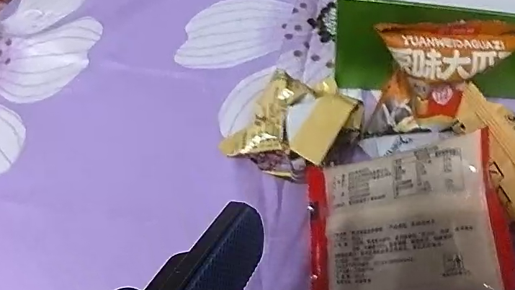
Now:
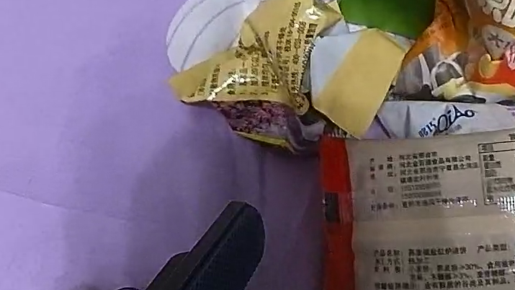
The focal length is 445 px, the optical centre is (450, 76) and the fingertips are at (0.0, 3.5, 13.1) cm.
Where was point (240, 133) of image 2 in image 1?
[265, 172]
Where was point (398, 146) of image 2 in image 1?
[351, 167]
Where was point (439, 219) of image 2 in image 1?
[368, 210]
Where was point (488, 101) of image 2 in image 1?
[432, 130]
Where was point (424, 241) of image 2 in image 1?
[360, 225]
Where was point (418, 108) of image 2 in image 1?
[382, 141]
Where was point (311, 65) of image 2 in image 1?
[286, 125]
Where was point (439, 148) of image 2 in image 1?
[371, 165]
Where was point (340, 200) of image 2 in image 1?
[319, 205]
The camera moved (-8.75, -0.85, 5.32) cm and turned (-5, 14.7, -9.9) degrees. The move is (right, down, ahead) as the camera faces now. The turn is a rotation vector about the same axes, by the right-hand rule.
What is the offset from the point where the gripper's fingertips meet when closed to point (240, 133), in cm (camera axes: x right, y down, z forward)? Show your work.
Match in image 1: (265, 172)
Lens distortion: large, but it has little effect on this depth
Corrected for the turn = (265, 172) rotated by (5, -14.7, 9.9) degrees = (102, 95)
Shift in x = 102 − 240 = -138 px
Pixels from centre = 102 − 450 = -348 px
Depth = (focal length × move right − pixels from centre × move ahead) / shift = (445 × (-8.75) − (-348) × 5.32) / (-138) = (-3893.75 − (-1851.36)) / (-138) = -2042.39 / (-138) = 14.8 cm
Right of the camera ≈ -7.6 cm
Down from the camera ≈ 2.1 cm
From the fingertips = (right, down, depth) − fingertips = (-7.6, 2.1, 14.8) − (0.0, 3.5, 13.1) = (-7.6, -1.4, 1.7) cm
Between the fingers? no
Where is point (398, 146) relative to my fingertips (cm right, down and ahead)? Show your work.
Match in image 1: (351, 167)
Lens distortion: small
Corrected for the turn = (351, 167) rotated by (5, -14.7, 9.9) degrees = (211, 104)
Shift in x = 211 − 398 = -187 px
Pixels from centre = 211 − 450 = -239 px
Depth = (focal length × move right − pixels from centre × move ahead) / shift = (445 × (-8.75) − (-239) × 5.32) / (-187) = (-3893.75 − (-1271.48)) / (-187) = -2622.27 / (-187) = 14.0 cm
Right of the camera = (x − centre x) × depth / focal length = (398 − 450) × 14.0 / 445 = -1.6 cm
Down from the camera = (y − centre y) × depth / focal length = (146 − 76) × 14.0 / 445 = 2.2 cm
From the fingertips = (right, down, depth) − fingertips = (-1.6, 2.2, 14.0) − (0.0, 3.5, 13.1) = (-1.6, -1.3, 0.9) cm
Between the fingers? maybe
